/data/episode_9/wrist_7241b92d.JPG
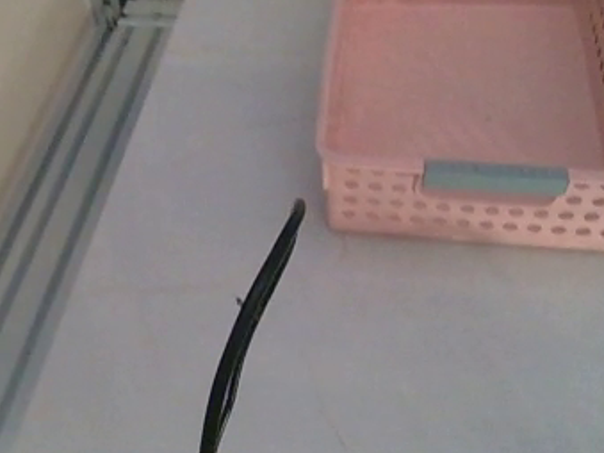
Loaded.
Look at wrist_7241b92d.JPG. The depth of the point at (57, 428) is 405 mm.
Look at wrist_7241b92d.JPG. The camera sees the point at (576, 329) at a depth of 456 mm.
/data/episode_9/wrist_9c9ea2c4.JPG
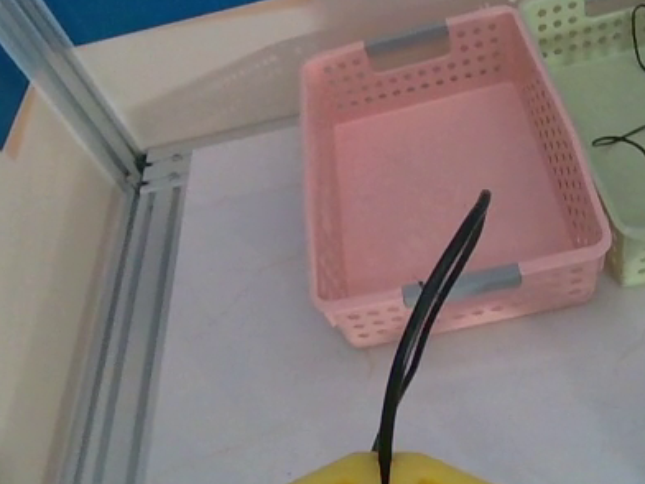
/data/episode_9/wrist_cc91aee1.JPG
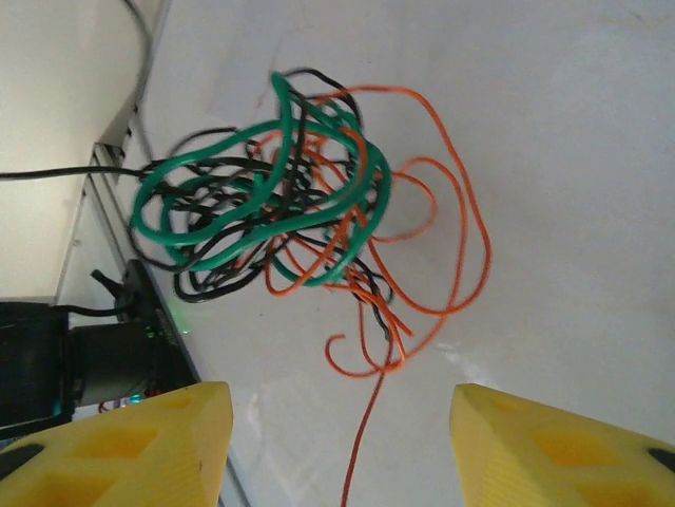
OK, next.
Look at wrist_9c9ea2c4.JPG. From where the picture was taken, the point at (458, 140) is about 613 mm away.
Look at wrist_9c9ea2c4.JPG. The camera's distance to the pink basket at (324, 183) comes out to 572 mm.
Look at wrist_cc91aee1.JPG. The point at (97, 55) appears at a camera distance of 466 mm.
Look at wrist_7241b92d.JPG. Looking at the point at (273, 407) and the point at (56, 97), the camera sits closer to the point at (273, 407).
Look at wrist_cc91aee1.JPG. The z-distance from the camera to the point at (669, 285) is 120 mm.
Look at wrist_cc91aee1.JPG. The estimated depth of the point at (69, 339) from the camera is 297 mm.
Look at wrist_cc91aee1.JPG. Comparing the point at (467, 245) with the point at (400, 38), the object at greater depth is the point at (400, 38).
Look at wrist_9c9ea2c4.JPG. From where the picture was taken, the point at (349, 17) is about 644 mm away.
